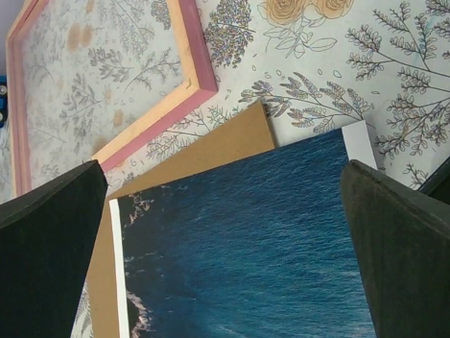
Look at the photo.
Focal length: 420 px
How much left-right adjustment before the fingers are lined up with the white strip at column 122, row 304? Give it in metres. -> left 0.099 m
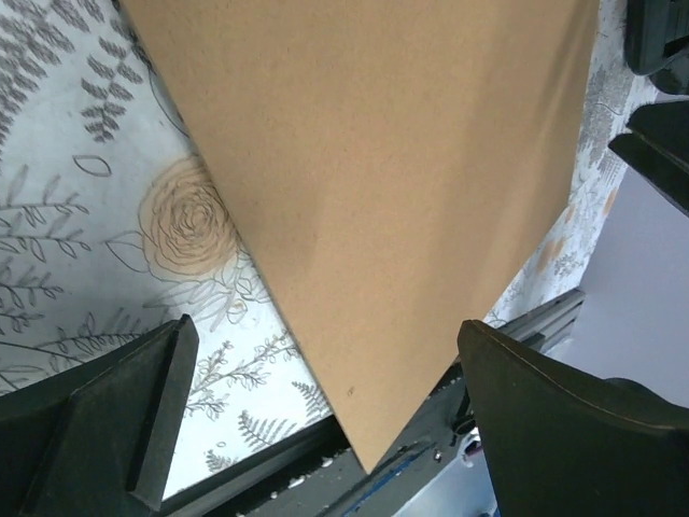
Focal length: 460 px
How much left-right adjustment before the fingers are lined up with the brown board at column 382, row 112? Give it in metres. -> right 0.022 m
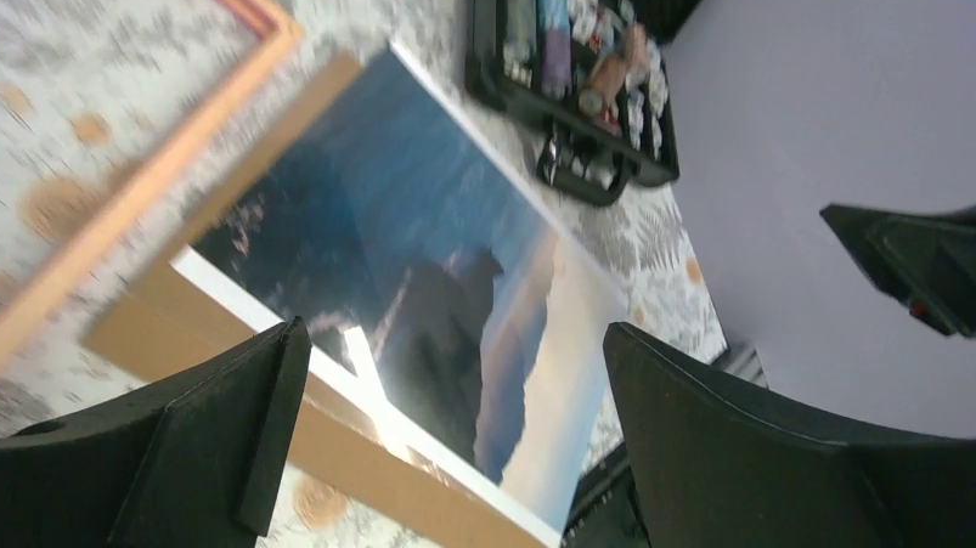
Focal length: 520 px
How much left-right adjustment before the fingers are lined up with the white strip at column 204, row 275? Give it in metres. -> left 0.163 m
